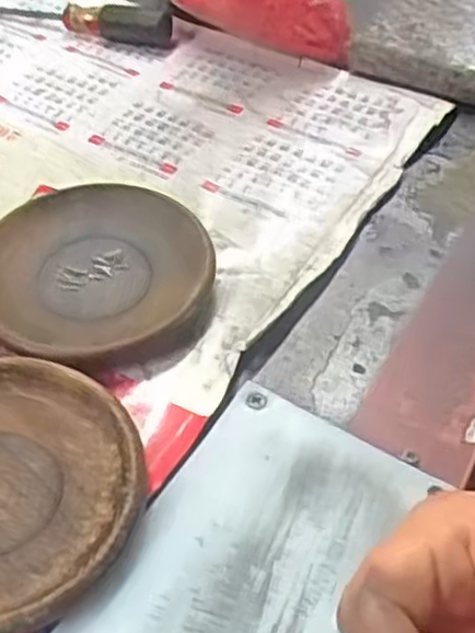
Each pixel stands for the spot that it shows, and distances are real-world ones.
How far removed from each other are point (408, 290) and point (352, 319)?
34 millimetres

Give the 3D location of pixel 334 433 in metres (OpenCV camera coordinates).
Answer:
(0.039, 0.047, 0.304)

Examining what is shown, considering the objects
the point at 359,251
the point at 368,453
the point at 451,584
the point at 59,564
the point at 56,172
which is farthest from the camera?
the point at 56,172

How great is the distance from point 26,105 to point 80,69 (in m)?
0.048

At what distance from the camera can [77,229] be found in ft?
1.244

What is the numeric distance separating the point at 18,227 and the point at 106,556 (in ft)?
0.602

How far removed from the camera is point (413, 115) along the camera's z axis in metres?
0.453

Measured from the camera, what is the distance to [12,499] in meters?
0.283

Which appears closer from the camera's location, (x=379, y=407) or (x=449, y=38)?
(x=379, y=407)

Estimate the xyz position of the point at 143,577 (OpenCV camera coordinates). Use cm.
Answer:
(-3.3, 9.0, 26.1)

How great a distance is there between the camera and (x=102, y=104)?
1.515ft

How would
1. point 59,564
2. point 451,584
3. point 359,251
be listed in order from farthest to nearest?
1. point 359,251
2. point 59,564
3. point 451,584

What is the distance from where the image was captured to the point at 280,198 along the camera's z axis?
0.403 metres

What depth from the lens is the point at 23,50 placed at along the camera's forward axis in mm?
503

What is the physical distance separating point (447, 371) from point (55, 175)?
240 millimetres

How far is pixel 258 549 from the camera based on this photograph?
0.888 feet

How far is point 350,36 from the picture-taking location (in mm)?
482

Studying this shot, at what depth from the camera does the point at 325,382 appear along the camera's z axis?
1.085 feet

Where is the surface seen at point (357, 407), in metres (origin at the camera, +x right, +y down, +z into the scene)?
(0.051, 0.039, 0.322)

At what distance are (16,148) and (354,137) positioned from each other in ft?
0.655

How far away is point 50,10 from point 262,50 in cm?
16.6

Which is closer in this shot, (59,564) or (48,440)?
(59,564)

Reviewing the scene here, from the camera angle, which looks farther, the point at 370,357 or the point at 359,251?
the point at 359,251
